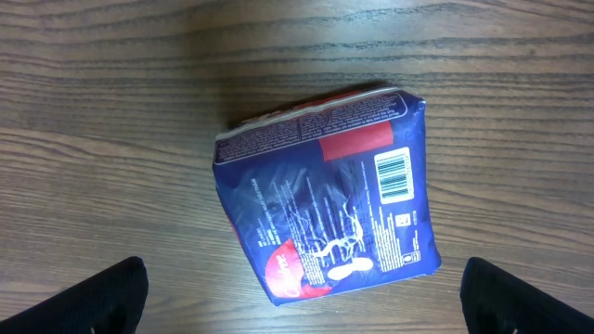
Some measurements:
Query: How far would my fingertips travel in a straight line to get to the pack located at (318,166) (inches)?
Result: 2.9 inches
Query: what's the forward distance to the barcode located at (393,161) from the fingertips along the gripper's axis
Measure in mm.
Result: 74 millimeters
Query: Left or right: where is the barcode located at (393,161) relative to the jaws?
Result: Right
